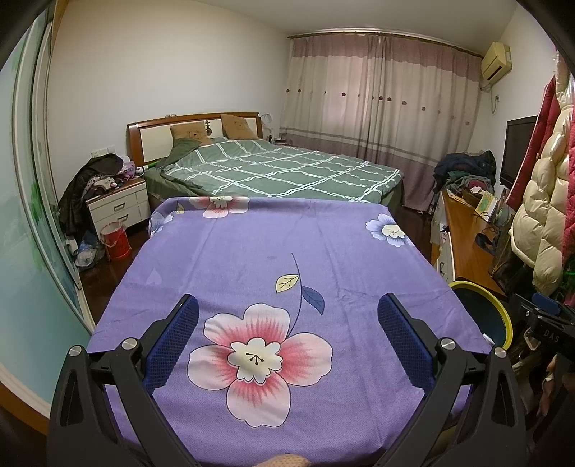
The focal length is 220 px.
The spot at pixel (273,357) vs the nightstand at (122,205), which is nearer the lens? the spot at pixel (273,357)
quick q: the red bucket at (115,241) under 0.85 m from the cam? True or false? False.
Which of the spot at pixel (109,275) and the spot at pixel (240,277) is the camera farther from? The spot at pixel (109,275), I'd say.
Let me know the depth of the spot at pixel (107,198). About 1.34 m from the camera.
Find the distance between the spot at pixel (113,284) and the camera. About 1.20 m from the camera.
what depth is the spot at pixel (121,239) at It's 1.39 m away.
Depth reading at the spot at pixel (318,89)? It's 2.81 m away.
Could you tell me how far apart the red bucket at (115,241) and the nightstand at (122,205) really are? Just about 0.34 m.
